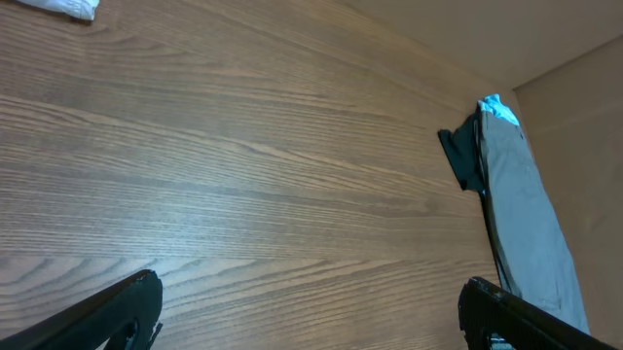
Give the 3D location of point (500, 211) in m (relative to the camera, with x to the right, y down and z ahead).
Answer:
(0.421, 0.079, 0.700)

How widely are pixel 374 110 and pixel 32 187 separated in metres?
0.525

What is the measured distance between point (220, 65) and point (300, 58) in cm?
15.2

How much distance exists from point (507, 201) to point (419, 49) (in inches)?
16.59

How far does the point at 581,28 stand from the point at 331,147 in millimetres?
766

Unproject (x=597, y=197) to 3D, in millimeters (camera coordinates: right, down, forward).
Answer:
(743, 57, 815)

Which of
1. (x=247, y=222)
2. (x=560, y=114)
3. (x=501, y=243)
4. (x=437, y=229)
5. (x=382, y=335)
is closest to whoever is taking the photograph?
(x=247, y=222)

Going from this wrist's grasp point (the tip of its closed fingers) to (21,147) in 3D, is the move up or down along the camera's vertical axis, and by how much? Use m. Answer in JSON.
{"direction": "up", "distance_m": 0.062}

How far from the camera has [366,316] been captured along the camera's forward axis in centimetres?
46.8

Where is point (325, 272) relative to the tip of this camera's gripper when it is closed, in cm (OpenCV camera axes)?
(2.0, 10.6, 36.0)

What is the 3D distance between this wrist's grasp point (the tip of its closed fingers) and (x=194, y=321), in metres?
0.312

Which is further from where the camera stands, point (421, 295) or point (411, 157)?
point (411, 157)

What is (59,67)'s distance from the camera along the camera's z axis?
0.353 metres

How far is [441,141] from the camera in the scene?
709 millimetres

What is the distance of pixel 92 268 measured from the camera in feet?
1.033

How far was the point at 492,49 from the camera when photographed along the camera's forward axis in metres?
0.834

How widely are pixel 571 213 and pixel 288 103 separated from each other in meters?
0.850

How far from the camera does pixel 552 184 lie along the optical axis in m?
0.900

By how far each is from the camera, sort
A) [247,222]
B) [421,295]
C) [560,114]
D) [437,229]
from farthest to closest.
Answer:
[560,114] → [437,229] → [421,295] → [247,222]

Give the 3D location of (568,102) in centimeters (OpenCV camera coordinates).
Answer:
(74.2, -21.2, 90.3)

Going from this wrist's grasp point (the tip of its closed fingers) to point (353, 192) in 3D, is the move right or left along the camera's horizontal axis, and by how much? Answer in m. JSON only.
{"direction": "right", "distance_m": 0.070}

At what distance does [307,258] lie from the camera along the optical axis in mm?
446

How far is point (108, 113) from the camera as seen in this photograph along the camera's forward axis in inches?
14.41

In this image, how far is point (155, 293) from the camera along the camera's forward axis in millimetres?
94

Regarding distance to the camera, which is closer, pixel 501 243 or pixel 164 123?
pixel 164 123

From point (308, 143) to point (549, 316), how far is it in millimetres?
452

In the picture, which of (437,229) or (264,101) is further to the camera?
(437,229)
